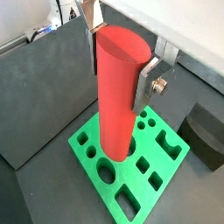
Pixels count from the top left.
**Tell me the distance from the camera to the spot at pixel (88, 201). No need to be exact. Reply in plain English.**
The depth is 349 millimetres.

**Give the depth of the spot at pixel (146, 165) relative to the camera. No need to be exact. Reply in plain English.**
I'd estimate 354 millimetres.

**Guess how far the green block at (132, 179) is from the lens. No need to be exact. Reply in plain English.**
Roughly 323 millimetres from the viewpoint.

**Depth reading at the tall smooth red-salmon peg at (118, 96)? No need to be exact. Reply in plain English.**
The depth is 142 millimetres.

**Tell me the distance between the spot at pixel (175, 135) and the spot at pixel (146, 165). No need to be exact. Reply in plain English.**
About 104 millimetres.

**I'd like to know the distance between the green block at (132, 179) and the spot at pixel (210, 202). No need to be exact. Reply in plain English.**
Around 207 millimetres.

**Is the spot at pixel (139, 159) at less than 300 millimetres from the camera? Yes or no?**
no

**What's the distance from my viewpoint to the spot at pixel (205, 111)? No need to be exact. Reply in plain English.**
Around 429 millimetres.

